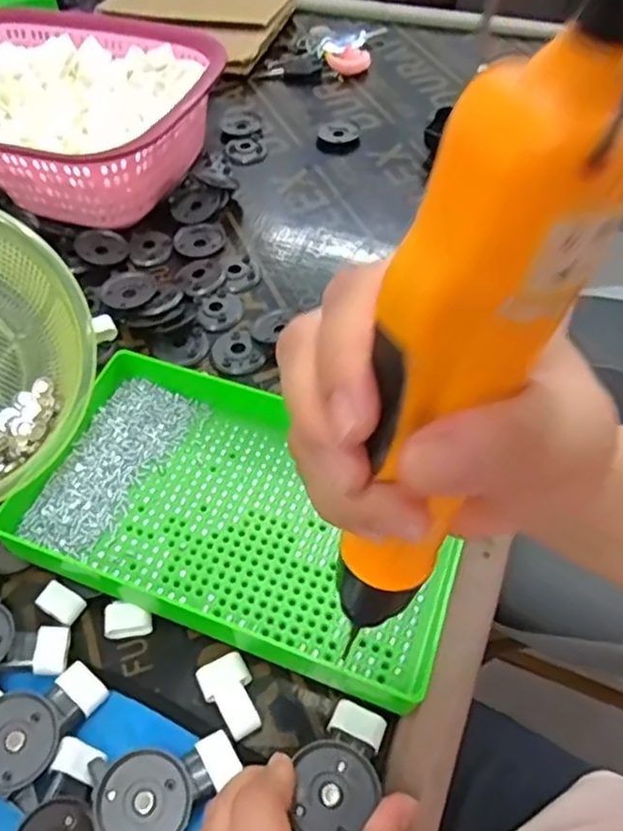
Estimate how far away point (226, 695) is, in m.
0.33
